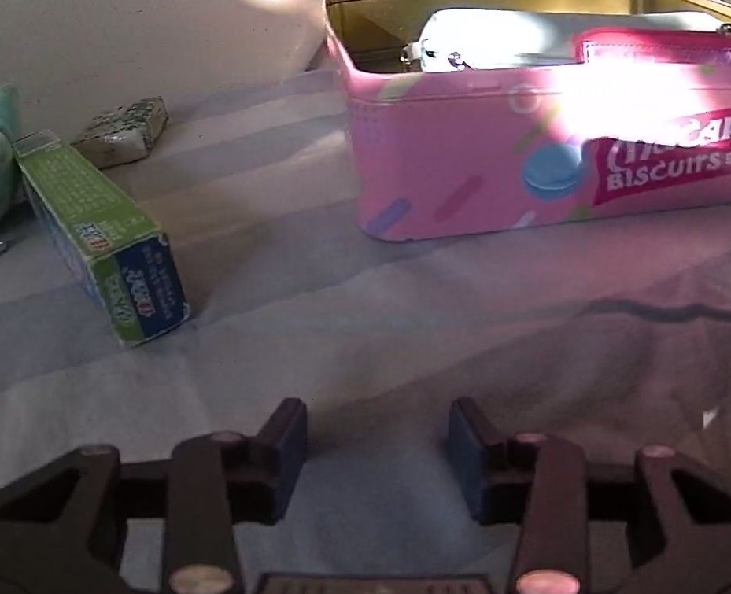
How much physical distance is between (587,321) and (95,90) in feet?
1.354

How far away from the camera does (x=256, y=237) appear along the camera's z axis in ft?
0.854

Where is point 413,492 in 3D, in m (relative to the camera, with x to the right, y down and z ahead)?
(0.013, 0.053, 0.153)

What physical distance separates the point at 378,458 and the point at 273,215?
14.6 cm

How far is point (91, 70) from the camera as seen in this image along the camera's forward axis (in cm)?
41.2

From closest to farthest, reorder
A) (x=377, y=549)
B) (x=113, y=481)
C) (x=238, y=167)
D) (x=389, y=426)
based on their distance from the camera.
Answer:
1. (x=113, y=481)
2. (x=377, y=549)
3. (x=389, y=426)
4. (x=238, y=167)

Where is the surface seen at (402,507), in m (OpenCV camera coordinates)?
(0.010, 0.056, 0.150)

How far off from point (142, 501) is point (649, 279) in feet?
0.642

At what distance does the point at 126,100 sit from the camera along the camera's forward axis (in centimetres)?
43.9

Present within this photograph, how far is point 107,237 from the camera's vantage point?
195 millimetres

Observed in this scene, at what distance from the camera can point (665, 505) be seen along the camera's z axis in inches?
2.92

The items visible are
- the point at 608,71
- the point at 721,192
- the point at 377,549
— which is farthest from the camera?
the point at 721,192

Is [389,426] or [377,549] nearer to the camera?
[377,549]

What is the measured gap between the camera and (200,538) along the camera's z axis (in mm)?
71

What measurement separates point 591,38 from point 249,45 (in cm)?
30.6

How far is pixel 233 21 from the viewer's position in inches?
17.40

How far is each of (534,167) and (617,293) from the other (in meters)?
0.061

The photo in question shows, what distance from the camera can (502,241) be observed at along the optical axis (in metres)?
0.239

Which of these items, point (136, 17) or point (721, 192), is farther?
point (136, 17)

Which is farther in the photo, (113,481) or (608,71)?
(608,71)

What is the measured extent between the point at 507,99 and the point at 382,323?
0.317 feet

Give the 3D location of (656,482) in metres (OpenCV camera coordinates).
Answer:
(0.045, 0.029, 0.081)

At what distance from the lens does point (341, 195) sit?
0.282 metres
